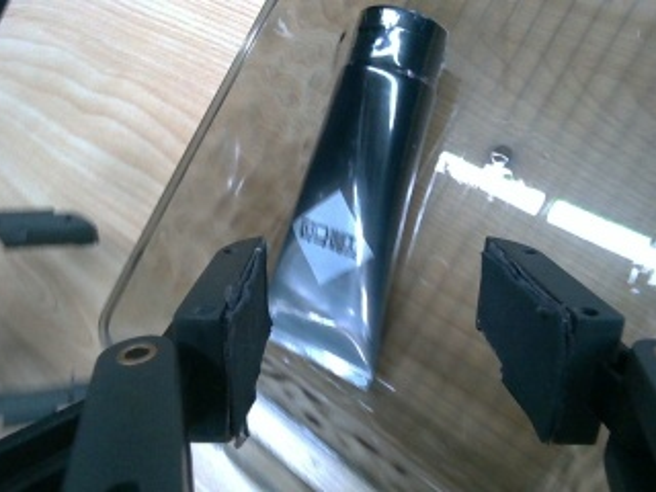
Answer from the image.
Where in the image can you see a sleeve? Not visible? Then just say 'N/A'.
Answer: N/A
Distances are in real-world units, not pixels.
How far is point (404, 156) located from point (152, 121)?
Answer: 16.1 cm
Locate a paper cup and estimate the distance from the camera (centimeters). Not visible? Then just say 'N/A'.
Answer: N/A
distance the tube at (353, 206) and point (177, 103)
Not visible? Then just say 'N/A'.
Answer: 14.0 cm
